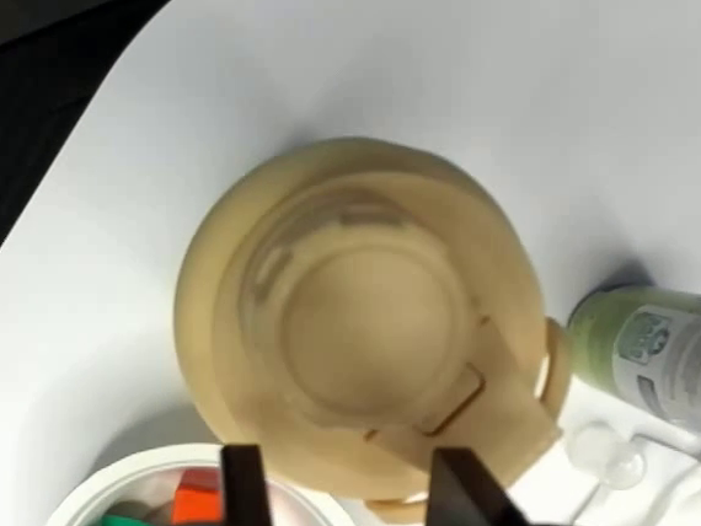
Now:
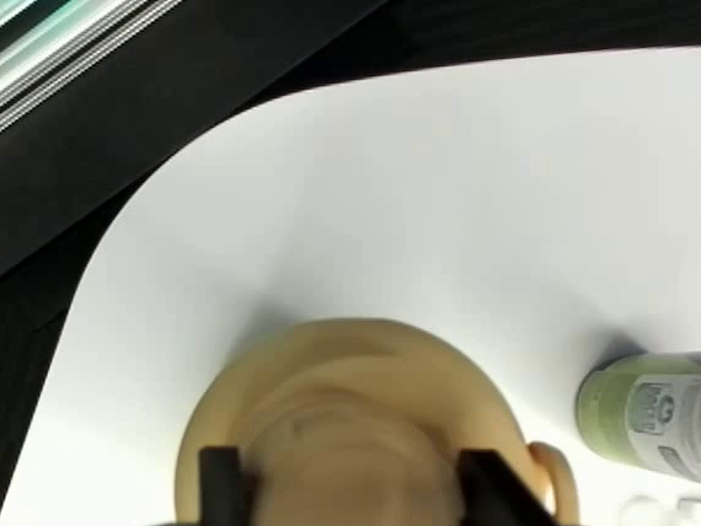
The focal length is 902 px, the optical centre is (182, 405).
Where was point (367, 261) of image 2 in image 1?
[414, 118]
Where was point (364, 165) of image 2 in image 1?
[442, 14]
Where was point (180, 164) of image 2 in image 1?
out of view
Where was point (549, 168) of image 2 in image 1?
[626, 71]
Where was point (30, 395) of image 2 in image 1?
[29, 176]
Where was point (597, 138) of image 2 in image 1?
[684, 51]
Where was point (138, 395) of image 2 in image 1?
[147, 195]
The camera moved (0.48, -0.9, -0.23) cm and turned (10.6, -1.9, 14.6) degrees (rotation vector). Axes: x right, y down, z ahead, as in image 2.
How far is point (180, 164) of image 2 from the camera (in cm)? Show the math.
Match in image 1: out of view, so can't triangulate
Depth ≈ 41.9 cm
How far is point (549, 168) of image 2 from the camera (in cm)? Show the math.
Match in image 1: (626, 71)
Lens distortion: small
Corrected for the turn = (626, 71) rotated by (-10.6, 1.9, -14.6) degrees = (562, 147)
Disparity in y = 147 − 168 = -21 px
Pixels from centre = 147 − 405 = -258 px
Depth = (focal length × move down − pixels from centre × move ahead) ÷ disparity = (902 × (-0.9) − (-258) × (-0.23)) ÷ (-21) = (-811.8 − 59.34) ÷ (-21) = -871.14 ÷ (-21) = 41.5 cm
